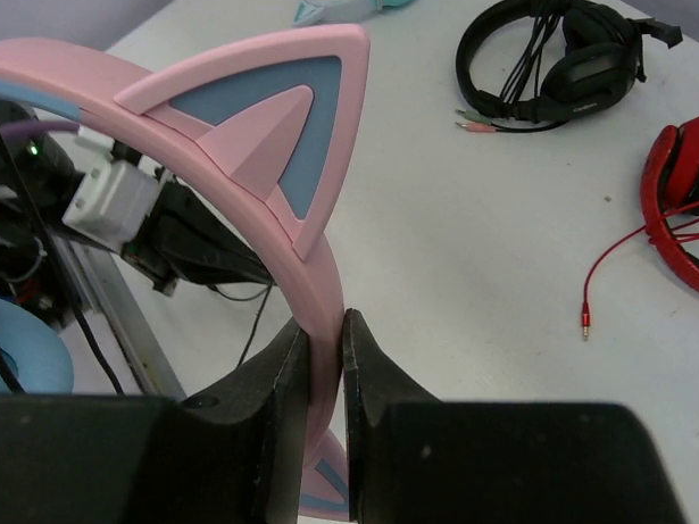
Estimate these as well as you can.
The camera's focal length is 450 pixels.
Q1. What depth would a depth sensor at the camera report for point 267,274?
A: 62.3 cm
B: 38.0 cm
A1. B

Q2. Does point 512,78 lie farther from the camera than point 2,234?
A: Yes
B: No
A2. A

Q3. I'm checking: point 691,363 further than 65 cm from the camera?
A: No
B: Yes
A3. A

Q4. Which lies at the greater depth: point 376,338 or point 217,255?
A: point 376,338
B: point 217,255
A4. A

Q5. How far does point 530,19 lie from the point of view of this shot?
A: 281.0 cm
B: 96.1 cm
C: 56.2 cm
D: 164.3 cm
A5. C

